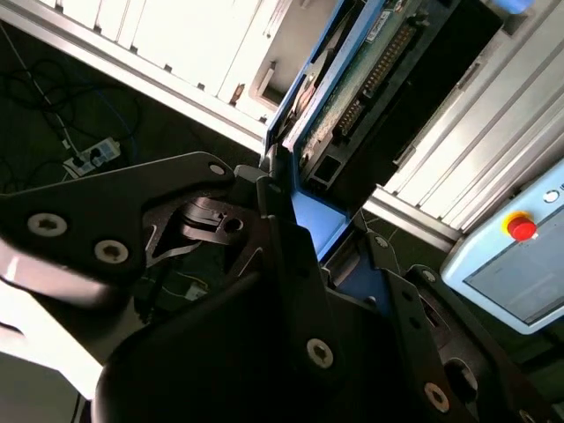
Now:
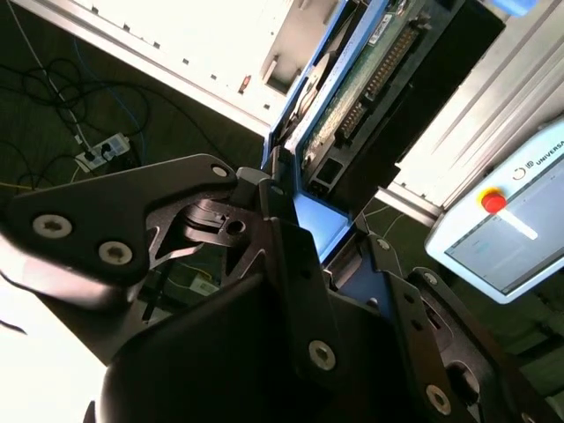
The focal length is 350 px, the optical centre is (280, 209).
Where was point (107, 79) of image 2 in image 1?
[96, 81]
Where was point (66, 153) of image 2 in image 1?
[53, 159]
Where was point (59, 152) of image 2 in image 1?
[46, 157]
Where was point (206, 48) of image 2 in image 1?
[192, 53]
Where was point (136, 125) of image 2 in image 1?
[126, 129]
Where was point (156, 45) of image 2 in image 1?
[133, 50]
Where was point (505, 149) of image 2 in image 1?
[534, 167]
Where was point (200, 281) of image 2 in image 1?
[195, 290]
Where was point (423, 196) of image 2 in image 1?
[439, 218]
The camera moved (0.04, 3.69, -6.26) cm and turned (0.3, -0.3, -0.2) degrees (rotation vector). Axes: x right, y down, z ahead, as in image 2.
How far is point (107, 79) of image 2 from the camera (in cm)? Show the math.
Match in image 1: (96, 81)
Lens distortion: small
With the camera's turn undone = (96, 81) rotated by (-0.3, 0.3, 0.2) degrees = (99, 83)
Disparity in x = 99 - 107 = -8 px, too small to triangulate
Depth by eye ~ 127.2 cm
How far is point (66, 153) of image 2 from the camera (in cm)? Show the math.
Match in image 1: (53, 159)
Lens distortion: small
With the camera's turn undone = (53, 159) rotated by (-0.3, 0.3, 0.2) degrees = (56, 160)
Disparity in x = 56 - 66 = -10 px
Pixels from centre = 56 - 280 = -224 px
Depth = (focal length * move right - pixels from centre * move ahead) / disparity = (350 * 0.04 - (-224) * (-6.26)) / (-10) = (14 - 1402.24) / (-10) = -1388.24 / (-10) = 138.8 cm
